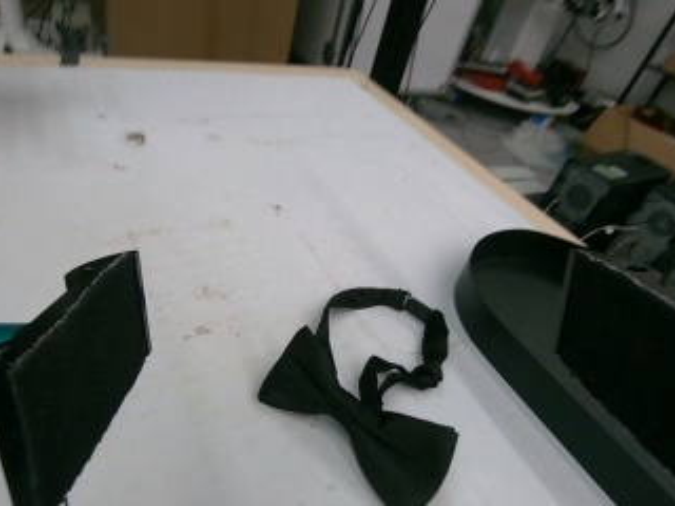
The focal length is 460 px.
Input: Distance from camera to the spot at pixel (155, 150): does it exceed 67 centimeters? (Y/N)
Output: N
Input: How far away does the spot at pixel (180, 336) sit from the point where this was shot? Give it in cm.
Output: about 25.6 centimeters
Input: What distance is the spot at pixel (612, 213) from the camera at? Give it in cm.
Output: about 153.4 centimeters
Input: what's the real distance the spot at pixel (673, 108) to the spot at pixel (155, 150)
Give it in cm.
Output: about 312.9 centimeters
